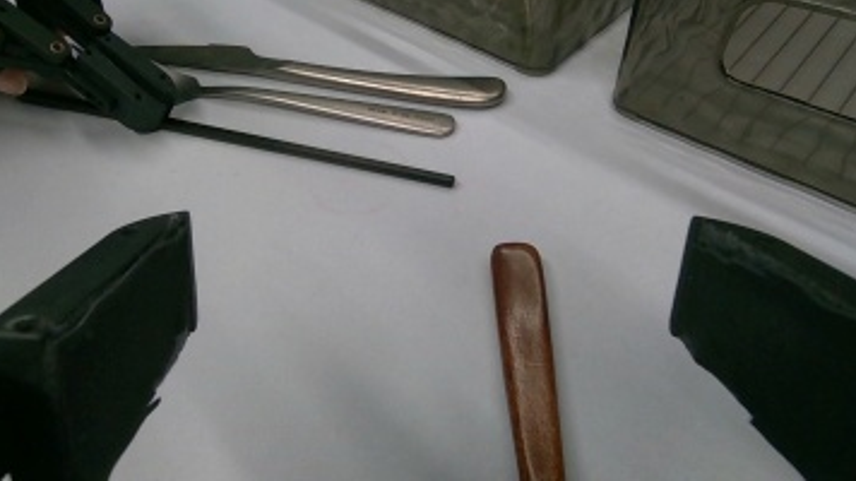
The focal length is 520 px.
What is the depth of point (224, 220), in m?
0.20
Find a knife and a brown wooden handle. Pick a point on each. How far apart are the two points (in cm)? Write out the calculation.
Knife: at (446, 90), depth ~ 22.9 cm
Brown wooden handle: at (520, 287), depth ~ 16.0 cm
Difference across the image ~ 7.5 cm
Depth difference = 22.9 - 16.0 = 6.9 cm
Total distance = sqrt(difference across the image**2 + depth difference**2) = sqrt(7.5**2 + 6.9**2) = 10.2 cm
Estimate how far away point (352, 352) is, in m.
0.16
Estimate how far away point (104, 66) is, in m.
0.23
